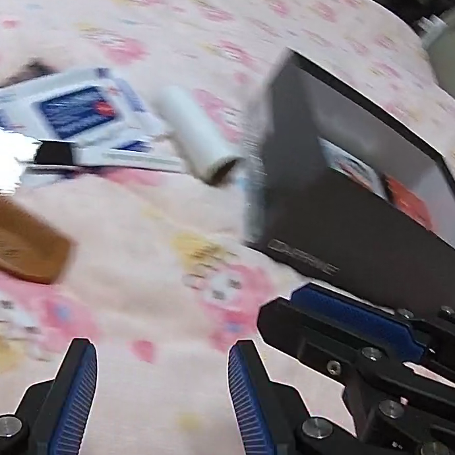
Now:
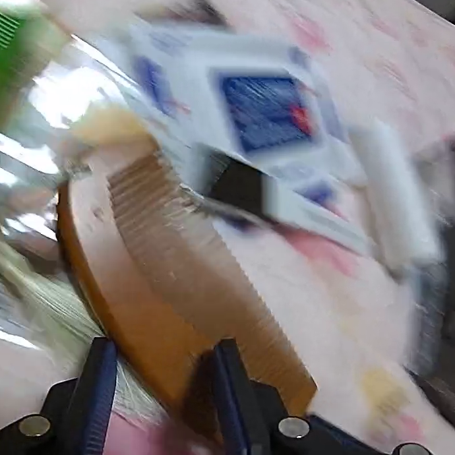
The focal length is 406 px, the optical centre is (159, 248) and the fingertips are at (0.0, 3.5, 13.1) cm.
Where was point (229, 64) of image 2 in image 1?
[46, 95]
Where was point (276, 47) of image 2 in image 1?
[82, 73]
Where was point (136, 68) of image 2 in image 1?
out of view
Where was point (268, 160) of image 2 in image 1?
[80, 137]
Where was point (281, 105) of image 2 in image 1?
[86, 106]
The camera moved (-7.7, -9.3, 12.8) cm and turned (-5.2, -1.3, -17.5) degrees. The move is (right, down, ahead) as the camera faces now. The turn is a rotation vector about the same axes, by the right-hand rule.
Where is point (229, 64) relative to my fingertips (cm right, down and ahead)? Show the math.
Same point in image 1: (46, 95)
Lens distortion: too large to triangulate
Estimated depth ≈ 17.8 cm
Right of the camera ≈ 3.3 cm
Down from the camera ≈ -8.8 cm
Offset = (right, down, depth) − fingertips = (3.3, -8.8, 17.8) − (0.0, 3.5, 13.1) = (3.3, -12.3, 4.7) cm
Between the fingers? no
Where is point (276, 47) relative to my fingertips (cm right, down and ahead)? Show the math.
Same point in image 1: (82, 73)
Lens distortion: too large to triangulate
Estimated depth ≈ 20.7 cm
Right of the camera ≈ 6.8 cm
Down from the camera ≈ -11.6 cm
Offset = (right, down, depth) − fingertips = (6.8, -11.6, 20.7) − (0.0, 3.5, 13.1) = (6.8, -15.1, 7.6) cm
Between the fingers? no
